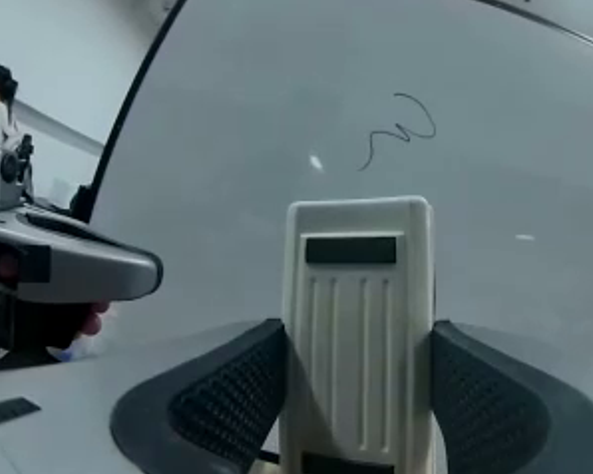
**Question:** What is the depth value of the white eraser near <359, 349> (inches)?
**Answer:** 4.0in

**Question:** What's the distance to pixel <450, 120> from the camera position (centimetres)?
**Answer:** 41.1cm

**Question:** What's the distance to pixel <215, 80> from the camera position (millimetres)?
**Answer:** 470mm

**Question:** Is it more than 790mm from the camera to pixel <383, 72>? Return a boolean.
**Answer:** false

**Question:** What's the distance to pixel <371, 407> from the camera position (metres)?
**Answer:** 0.100m

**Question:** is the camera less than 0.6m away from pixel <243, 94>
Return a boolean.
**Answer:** true

